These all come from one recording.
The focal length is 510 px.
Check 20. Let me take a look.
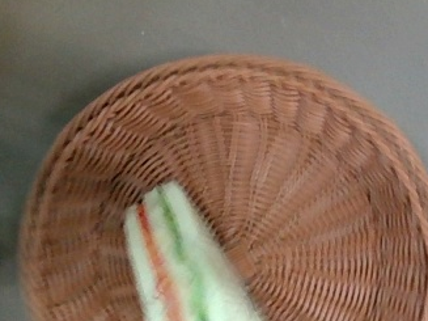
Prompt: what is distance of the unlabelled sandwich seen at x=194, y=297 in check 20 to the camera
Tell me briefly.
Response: About 29.8 centimetres.

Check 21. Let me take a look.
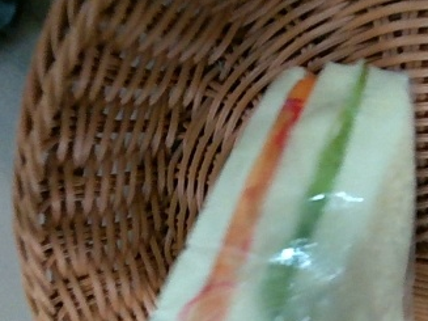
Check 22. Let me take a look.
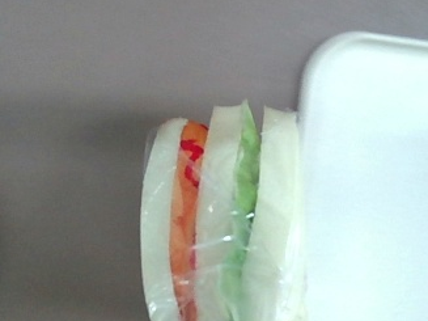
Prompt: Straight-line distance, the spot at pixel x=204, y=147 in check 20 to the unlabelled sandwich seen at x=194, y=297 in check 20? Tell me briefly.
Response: roughly 11.6 centimetres

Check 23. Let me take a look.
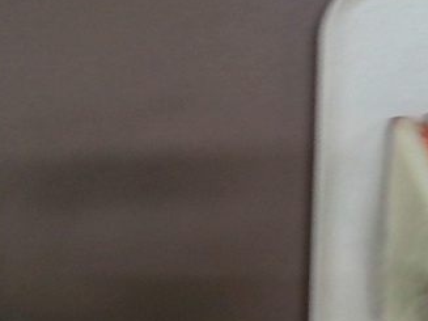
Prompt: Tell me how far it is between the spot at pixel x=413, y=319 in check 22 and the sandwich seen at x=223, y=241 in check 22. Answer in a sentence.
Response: I'd say 27.9 centimetres.

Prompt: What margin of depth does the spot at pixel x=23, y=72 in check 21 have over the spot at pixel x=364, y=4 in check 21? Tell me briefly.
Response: About 8.6 centimetres.

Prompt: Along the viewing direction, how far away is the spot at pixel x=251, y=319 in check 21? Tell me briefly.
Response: Around 12.2 centimetres.

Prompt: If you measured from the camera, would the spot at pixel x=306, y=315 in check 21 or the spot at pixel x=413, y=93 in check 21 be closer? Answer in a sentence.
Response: The spot at pixel x=306, y=315 in check 21 is the nearer one.

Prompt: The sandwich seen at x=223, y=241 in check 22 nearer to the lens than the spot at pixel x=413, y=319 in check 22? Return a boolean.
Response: True

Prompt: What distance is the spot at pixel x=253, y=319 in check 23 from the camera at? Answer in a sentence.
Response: I'd estimate 31.2 centimetres.

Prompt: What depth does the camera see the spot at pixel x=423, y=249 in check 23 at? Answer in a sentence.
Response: I'd estimate 28.7 centimetres.

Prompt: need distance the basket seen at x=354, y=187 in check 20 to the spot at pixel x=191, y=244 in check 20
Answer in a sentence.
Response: I get 12.2 centimetres.

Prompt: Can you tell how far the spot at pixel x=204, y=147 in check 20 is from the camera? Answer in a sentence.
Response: That's 37.2 centimetres.

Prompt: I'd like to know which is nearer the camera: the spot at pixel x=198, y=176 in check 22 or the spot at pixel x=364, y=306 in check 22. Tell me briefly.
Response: Closer: the spot at pixel x=198, y=176 in check 22

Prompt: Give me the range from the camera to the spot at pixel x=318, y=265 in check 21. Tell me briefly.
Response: Roughly 12.5 centimetres.

